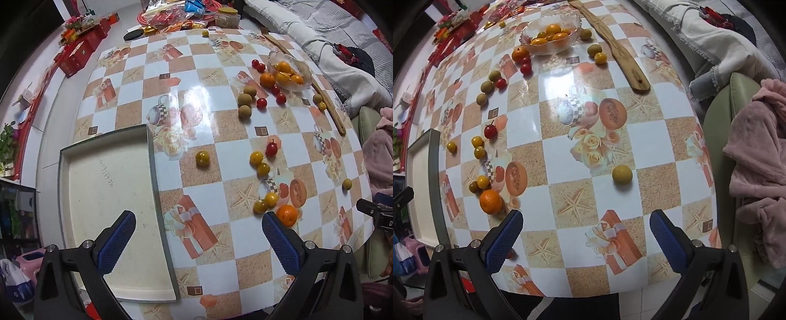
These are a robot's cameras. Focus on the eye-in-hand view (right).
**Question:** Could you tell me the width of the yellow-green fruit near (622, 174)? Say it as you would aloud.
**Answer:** three centimetres

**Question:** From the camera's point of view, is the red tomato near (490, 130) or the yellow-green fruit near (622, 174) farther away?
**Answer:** the red tomato

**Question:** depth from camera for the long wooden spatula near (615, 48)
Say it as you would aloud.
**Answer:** twenty-one centimetres

